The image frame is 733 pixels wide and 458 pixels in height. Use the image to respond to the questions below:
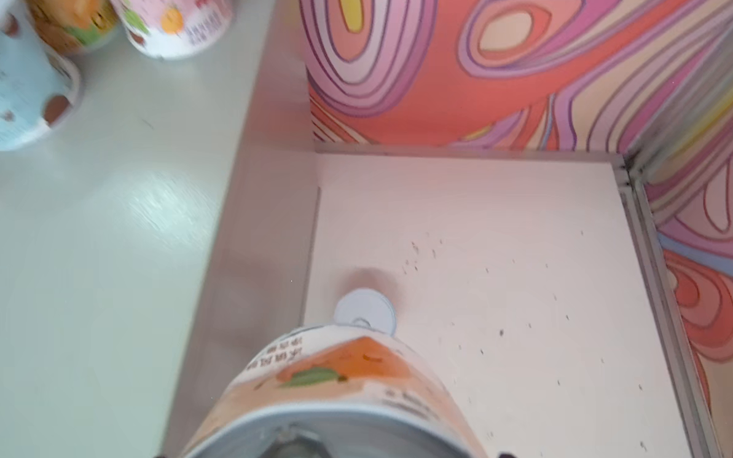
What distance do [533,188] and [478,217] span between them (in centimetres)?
10.0

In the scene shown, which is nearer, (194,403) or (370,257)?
(194,403)

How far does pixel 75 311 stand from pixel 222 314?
71 mm

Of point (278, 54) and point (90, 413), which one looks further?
point (278, 54)

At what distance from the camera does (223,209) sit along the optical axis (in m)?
0.215

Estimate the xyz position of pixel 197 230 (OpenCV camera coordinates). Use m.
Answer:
(-0.089, 0.001, 0.207)

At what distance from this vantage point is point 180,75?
0.259m

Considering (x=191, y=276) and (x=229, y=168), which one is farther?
(x=229, y=168)

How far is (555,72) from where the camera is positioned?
59.9 centimetres

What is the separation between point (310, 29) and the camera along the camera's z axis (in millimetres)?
555

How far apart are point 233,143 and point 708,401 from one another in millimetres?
658

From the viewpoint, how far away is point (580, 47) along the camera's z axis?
0.569m

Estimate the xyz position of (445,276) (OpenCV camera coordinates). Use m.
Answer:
(0.105, 0.063, 0.585)

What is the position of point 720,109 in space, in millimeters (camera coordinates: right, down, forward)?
(449, -142, 585)

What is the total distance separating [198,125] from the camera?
0.240 metres

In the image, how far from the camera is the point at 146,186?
0.219 meters

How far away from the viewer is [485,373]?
526 millimetres

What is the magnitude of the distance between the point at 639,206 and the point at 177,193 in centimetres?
71.2

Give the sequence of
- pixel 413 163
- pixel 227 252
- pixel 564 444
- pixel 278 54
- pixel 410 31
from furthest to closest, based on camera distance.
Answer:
pixel 413 163, pixel 410 31, pixel 564 444, pixel 278 54, pixel 227 252

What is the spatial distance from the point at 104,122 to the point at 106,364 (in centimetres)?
14.3

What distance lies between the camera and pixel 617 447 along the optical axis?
49.4 centimetres

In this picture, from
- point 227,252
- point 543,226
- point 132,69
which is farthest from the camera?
point 543,226

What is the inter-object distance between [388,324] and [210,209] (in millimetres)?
316
